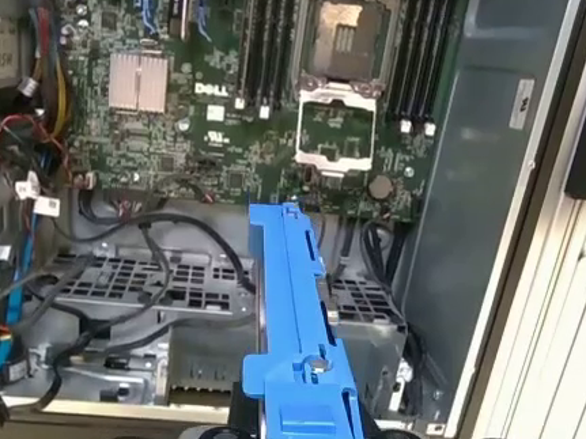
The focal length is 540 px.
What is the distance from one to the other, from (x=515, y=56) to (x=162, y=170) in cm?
27.7

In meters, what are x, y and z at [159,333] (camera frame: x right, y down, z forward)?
(-0.099, 0.085, 0.392)

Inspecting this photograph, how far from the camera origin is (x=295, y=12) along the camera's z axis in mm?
421

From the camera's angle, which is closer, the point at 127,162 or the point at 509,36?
the point at 509,36

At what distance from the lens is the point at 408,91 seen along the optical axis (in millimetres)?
453

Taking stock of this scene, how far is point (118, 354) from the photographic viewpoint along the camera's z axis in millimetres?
400

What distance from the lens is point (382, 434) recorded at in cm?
11.6

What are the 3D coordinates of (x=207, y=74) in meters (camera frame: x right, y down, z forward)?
(-0.069, -0.116, 0.431)

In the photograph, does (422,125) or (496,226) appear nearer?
(496,226)

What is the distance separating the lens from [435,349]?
43.2cm

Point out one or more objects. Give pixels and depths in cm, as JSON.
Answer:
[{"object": "blue bracket", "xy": [293, 311], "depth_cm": 16.1}]

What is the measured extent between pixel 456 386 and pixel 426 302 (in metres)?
0.097

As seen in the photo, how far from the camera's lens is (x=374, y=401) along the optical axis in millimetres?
410

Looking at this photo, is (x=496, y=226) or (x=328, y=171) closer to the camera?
(x=496, y=226)

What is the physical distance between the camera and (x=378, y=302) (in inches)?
18.75

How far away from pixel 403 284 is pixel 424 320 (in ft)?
0.203

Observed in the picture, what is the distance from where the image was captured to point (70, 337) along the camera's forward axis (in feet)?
1.300

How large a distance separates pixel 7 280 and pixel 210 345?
157 mm
